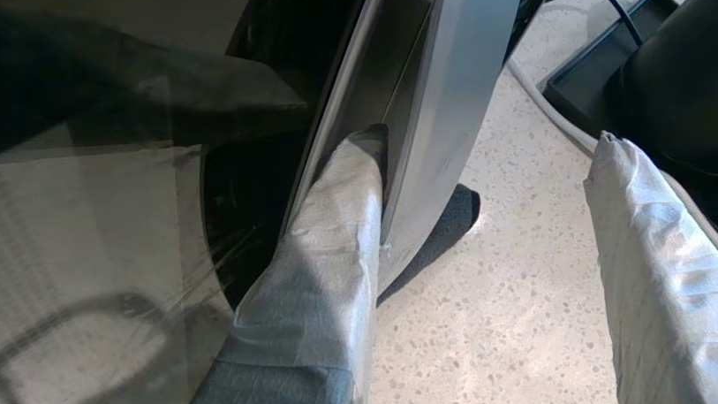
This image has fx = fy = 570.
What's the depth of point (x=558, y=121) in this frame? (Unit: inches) About 16.7 in.
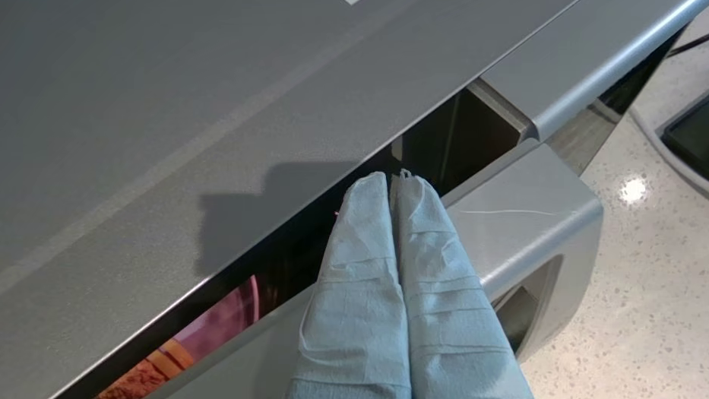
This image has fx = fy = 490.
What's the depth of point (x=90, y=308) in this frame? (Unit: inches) About 5.4 in.
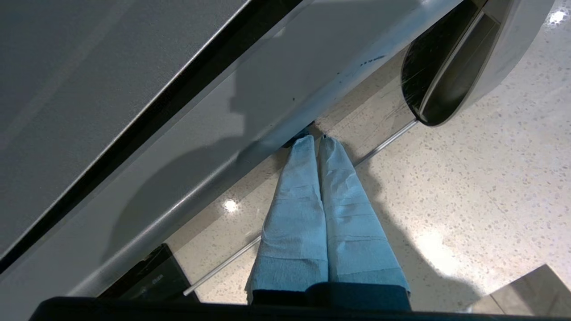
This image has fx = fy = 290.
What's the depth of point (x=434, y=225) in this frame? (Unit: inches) About 12.9 in.
